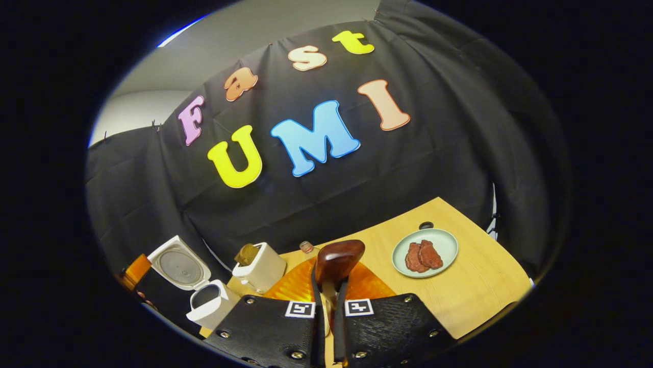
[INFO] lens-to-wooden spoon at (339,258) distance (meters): 0.086
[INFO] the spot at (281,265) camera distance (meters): 0.636
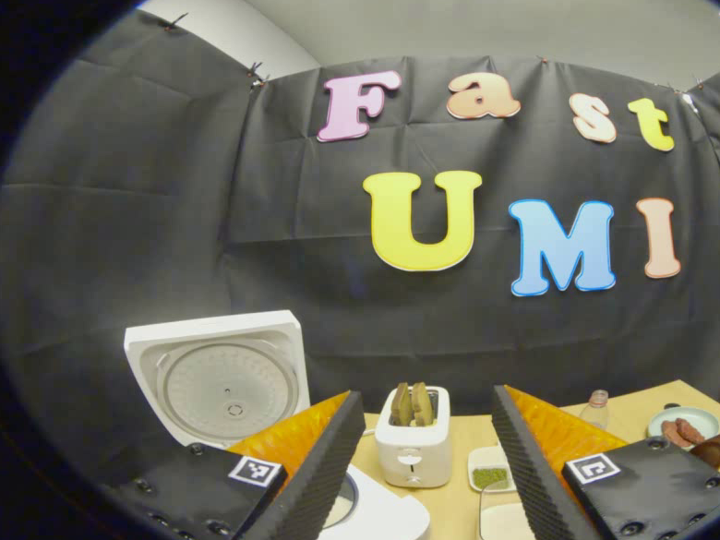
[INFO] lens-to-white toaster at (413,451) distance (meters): 0.436
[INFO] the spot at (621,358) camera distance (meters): 0.654
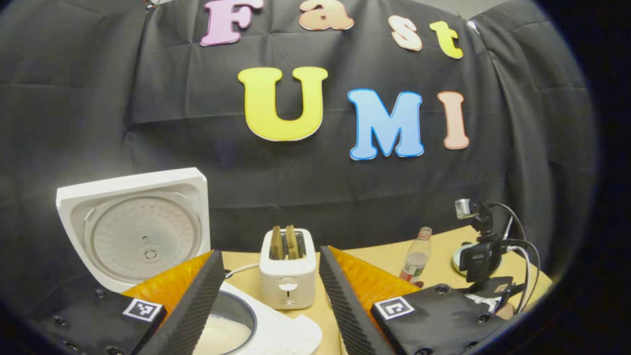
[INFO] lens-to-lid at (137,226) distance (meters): 0.251
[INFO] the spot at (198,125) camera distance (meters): 0.756
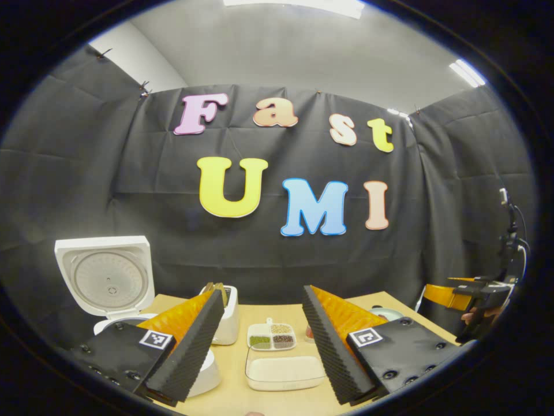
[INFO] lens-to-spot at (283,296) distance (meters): 0.930
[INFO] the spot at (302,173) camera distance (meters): 0.952
